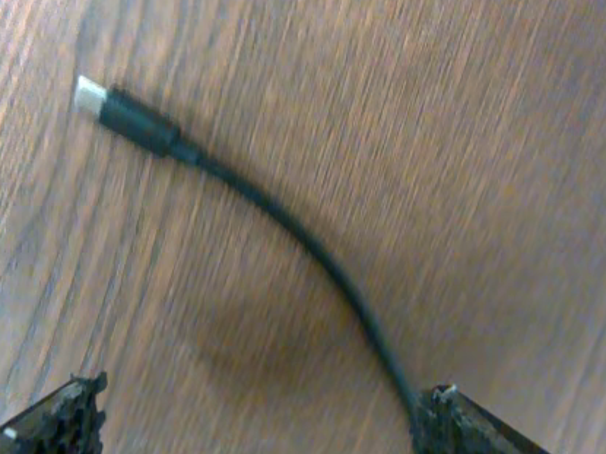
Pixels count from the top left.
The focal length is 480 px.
(1) Camera distance of pixel (66,44)? Answer in a sentence.
Solution: Judging by eye, pixel (66,44) is 11.1 cm from the camera.
(2) Which sits closer to the camera, pixel (13,447) or pixel (170,419), in this frame? Answer in a sentence.
Solution: Between pixel (13,447) and pixel (170,419), the lens is nearest to pixel (13,447).
(3) Is the separation between pixel (259,260) and the camera under 8 cm? Reply YES or NO.
Solution: NO.
(4) Would you say pixel (485,307) or pixel (177,432) is farther from the camera? Answer in a sentence.
Solution: Between pixel (485,307) and pixel (177,432), the more distant from the lens is pixel (485,307).
(5) Pixel (282,304) is less than 30 cm from camera, true? Reply YES or NO.
Solution: YES.
(6) Not the pixel distance, the real one: how far is pixel (66,44) from pixel (177,432)? Answer in a sentence.
Solution: Going straight from pixel (66,44) to pixel (177,432) covers 10.3 cm.
